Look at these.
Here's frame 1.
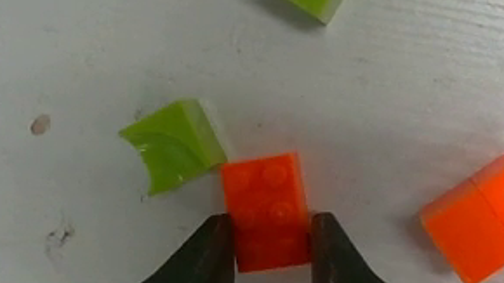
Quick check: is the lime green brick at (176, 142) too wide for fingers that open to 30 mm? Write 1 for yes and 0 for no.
0
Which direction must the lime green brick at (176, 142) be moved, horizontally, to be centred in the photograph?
Right
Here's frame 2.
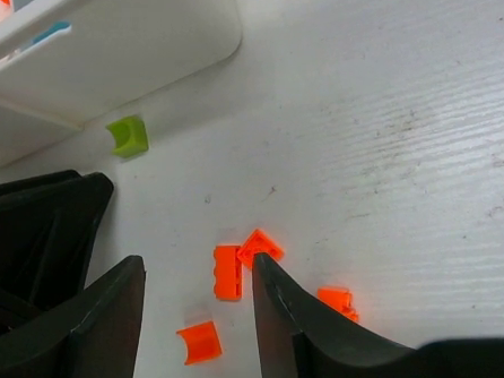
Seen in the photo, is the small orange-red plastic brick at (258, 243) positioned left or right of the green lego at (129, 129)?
Right
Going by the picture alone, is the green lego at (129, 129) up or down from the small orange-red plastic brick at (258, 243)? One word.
Up
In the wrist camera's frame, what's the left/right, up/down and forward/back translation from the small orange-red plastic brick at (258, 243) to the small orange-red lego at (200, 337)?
Left by 26 mm, down by 45 mm, forward by 8 mm
